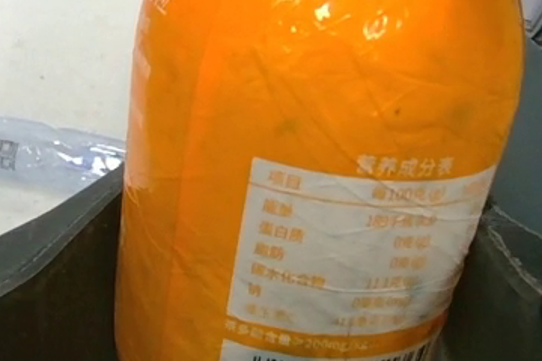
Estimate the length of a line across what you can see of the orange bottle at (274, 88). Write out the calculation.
Real span: about 5.7 cm
Edge pixels: (131, 78), (517, 105)
Span in the image = sqrt((517 - 131)^2 + (105 - 78)^2) = 387 px
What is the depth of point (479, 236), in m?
0.101
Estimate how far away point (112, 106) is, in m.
0.685
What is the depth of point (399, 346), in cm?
10.1
